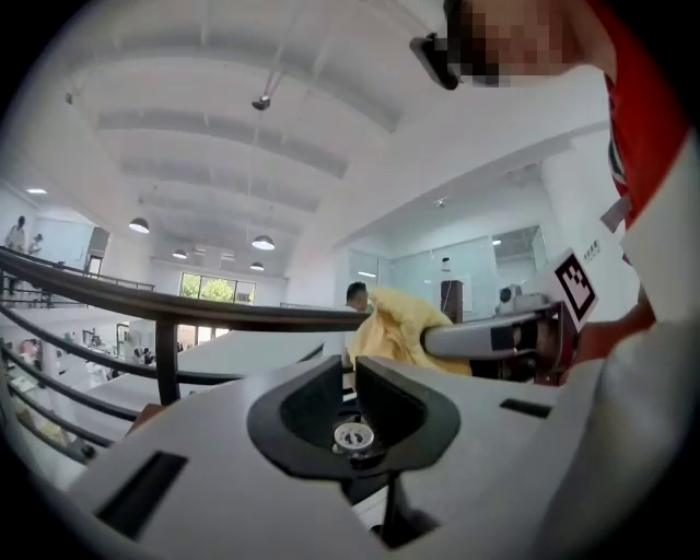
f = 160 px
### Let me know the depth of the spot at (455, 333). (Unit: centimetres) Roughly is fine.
The spot at (455, 333) is at a depth of 11 cm.

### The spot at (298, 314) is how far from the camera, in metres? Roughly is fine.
The distance from the camera to the spot at (298, 314) is 0.53 m.

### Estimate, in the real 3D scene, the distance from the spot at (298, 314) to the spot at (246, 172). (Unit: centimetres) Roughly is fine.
The spot at (298, 314) and the spot at (246, 172) are 414 cm apart.

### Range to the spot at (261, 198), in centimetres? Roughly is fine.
The distance between the lens and the spot at (261, 198) is 383 cm.

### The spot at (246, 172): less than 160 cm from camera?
No

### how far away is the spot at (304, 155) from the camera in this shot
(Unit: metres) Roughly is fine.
The spot at (304, 155) appears at a camera distance of 2.79 m.

